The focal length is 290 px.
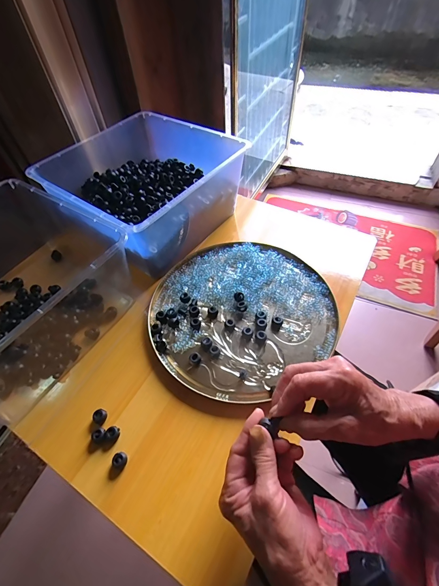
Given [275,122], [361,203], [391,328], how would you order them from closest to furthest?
[391,328]
[275,122]
[361,203]

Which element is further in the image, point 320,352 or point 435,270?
point 435,270

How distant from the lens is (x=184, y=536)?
30.8cm

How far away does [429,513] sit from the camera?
0.313m

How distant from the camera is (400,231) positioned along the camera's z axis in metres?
1.292

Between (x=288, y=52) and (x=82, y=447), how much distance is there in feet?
4.586

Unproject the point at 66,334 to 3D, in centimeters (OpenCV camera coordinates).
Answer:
(-24.1, 6.5, 45.4)

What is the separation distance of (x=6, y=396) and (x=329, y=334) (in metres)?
0.480

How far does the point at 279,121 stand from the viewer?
133.3cm

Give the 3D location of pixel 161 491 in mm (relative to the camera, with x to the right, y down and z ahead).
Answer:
(-68, 232, 337)

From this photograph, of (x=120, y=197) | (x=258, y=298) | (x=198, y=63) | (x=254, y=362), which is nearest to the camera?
(x=254, y=362)

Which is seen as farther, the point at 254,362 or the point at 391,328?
the point at 391,328

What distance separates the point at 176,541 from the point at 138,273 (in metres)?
0.392

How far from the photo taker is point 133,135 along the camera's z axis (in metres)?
0.661

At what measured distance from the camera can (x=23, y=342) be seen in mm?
442

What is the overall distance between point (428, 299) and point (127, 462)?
1.152 m

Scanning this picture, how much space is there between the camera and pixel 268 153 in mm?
1407

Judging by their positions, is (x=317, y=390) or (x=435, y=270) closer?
(x=317, y=390)

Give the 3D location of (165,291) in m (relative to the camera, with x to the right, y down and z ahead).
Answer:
(-0.095, -0.002, 0.502)

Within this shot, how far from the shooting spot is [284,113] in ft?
4.475

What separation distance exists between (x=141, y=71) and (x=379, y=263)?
41.90 inches

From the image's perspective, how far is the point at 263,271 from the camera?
510 mm

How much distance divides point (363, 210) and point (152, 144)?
3.659 ft
